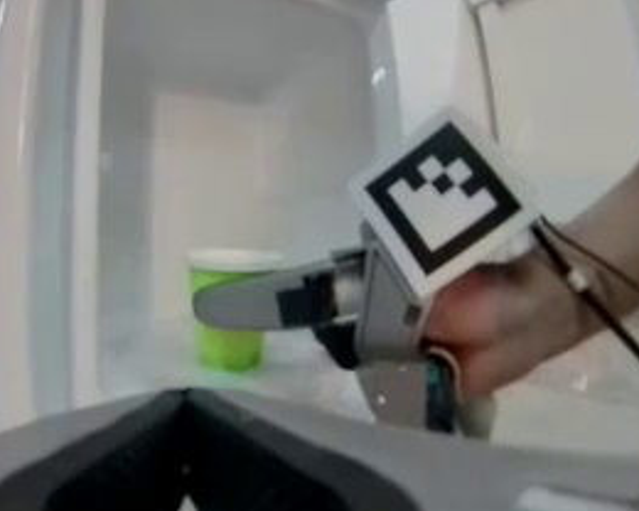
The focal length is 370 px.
how far away is the cup at (229, 352) from pixel (116, 362)
Roughly is fine. -> 8cm
Tell me the distance from the viewpoint to the cup at (229, 352). Roughly is fine. -> 25cm
How far into the scene is pixel (269, 382), counting from the camera? Roughly is fine. -> 25cm
Checking: how far is pixel (116, 362) from my camera right now? Roughly is fine. -> 22cm
How far away from the viewer does pixel (18, 180) sit? Roughly is fine. -> 11cm
